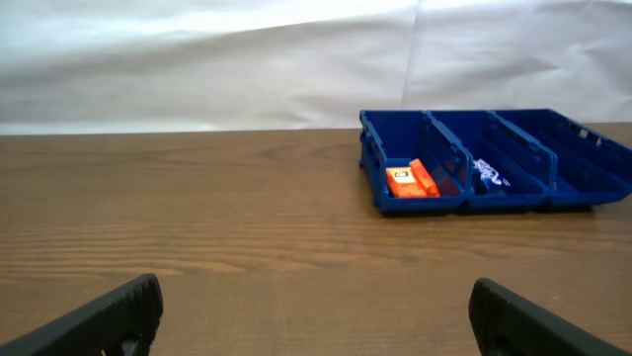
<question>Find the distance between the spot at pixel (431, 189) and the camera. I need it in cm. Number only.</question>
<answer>38.5</answer>
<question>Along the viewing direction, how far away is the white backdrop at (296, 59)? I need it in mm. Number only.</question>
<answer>553</answer>
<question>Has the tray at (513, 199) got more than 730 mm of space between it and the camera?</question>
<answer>No</answer>
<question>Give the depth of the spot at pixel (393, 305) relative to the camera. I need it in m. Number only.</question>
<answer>0.286</answer>
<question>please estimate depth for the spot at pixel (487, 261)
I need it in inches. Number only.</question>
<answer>13.0</answer>
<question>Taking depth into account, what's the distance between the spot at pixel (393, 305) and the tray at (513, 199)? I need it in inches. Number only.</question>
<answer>8.2</answer>
